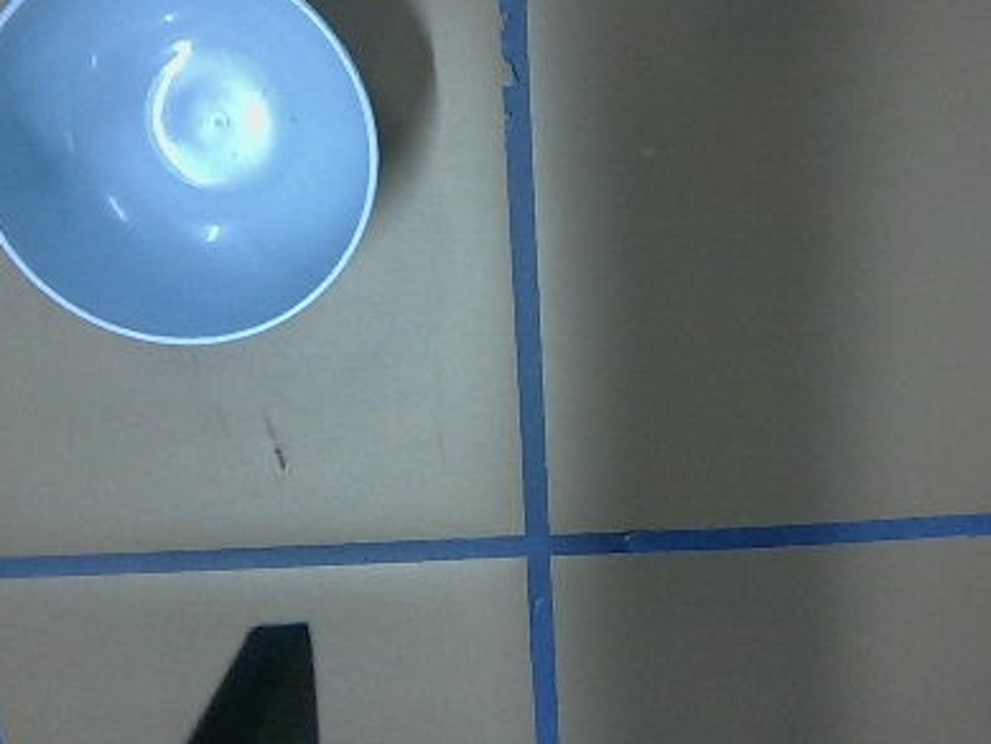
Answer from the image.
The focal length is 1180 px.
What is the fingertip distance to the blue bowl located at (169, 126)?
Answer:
336 millimeters
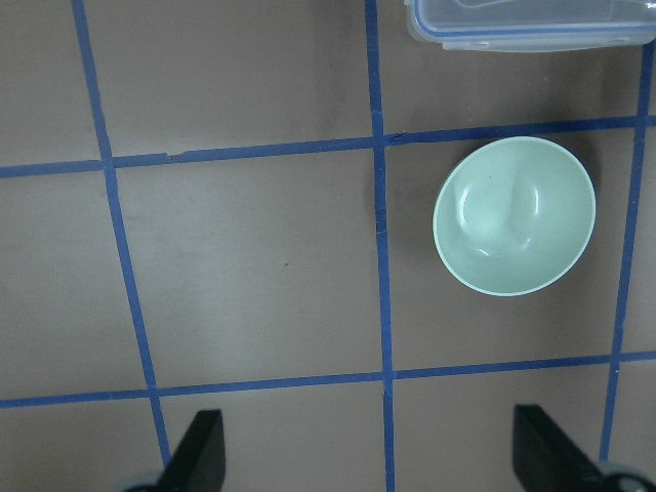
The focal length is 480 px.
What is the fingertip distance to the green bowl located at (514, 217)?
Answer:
338 millimeters
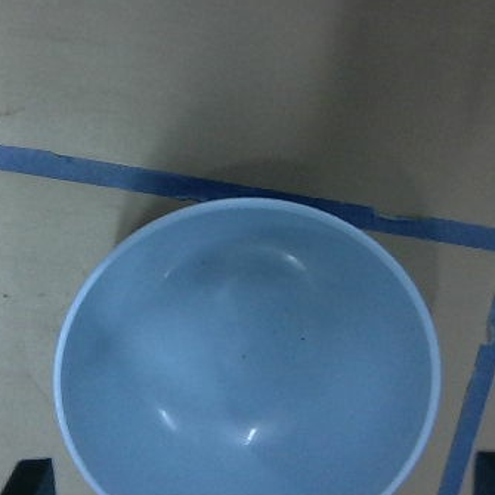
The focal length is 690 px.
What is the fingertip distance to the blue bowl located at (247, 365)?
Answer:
133 millimeters
